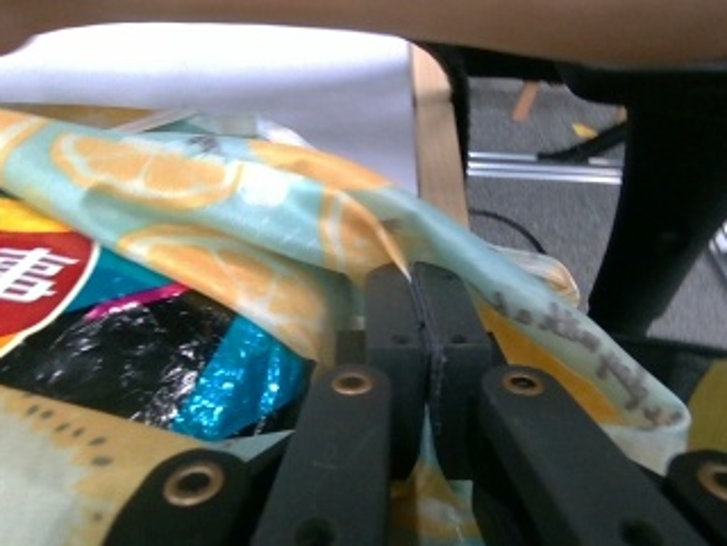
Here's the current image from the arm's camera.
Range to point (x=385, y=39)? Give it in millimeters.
About 261 millimeters.

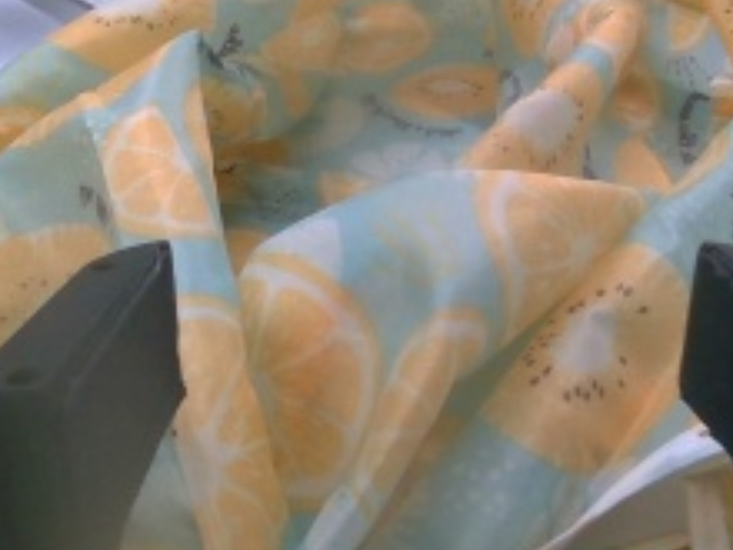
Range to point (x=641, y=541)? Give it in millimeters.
About 129 millimeters.

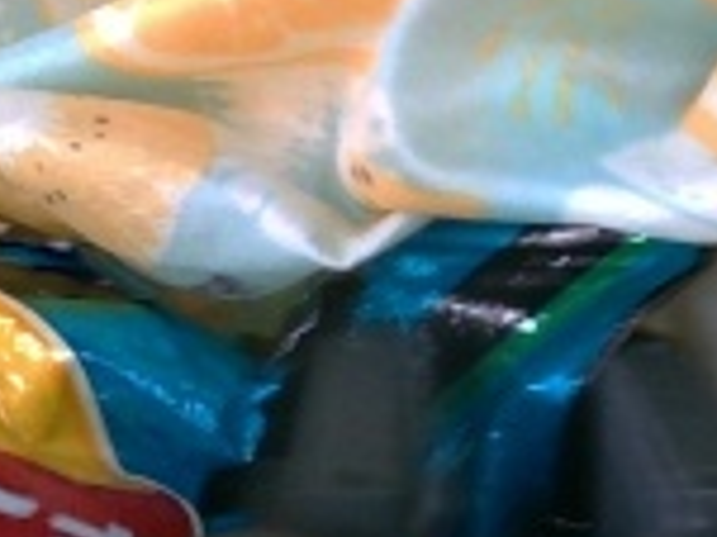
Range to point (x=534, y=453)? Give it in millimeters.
About 89 millimeters.

